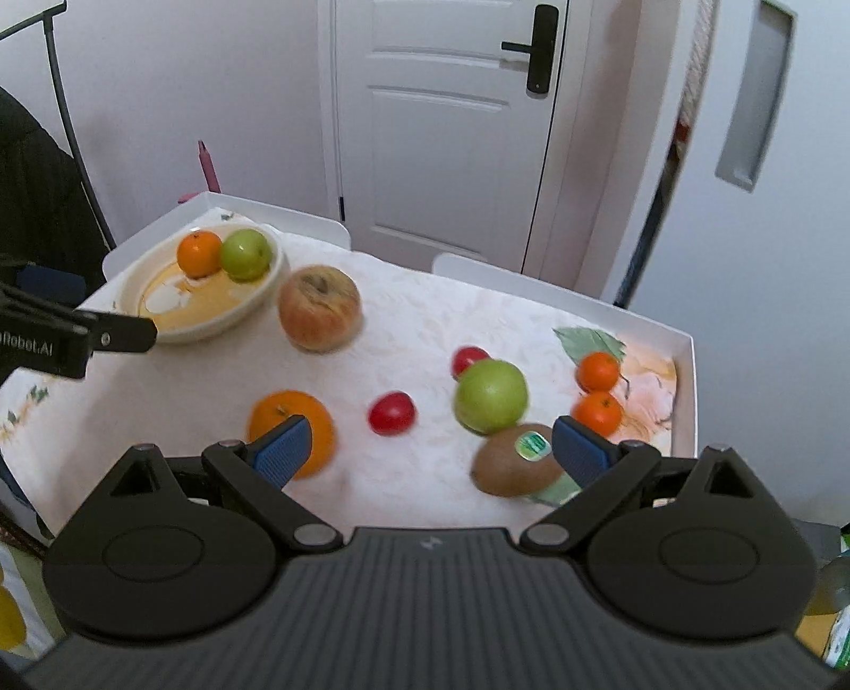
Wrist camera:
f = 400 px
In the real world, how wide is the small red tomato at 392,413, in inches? 1.4
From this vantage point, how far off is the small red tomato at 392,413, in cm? 27.3
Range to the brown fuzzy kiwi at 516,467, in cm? 23.5
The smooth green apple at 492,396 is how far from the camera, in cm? 26.6
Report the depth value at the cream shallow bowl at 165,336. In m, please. 0.300
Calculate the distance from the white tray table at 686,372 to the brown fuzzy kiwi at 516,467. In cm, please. 19.6
